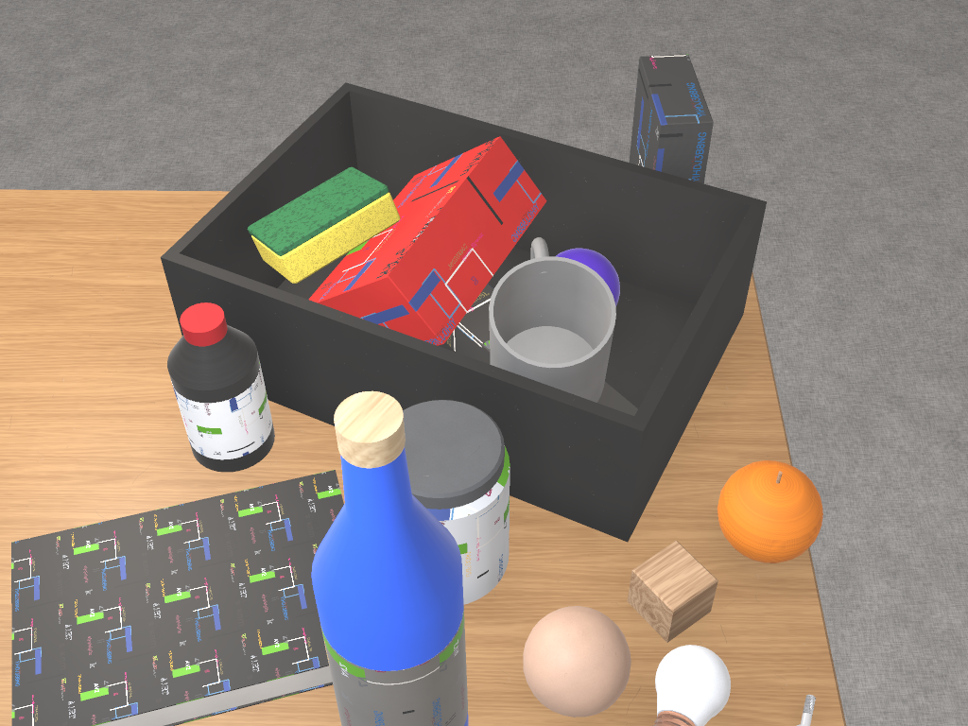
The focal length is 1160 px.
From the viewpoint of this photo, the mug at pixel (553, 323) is 87.2 cm away.
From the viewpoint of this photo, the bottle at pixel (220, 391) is 80.5 cm away.
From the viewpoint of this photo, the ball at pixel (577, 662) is 68.5 cm away.
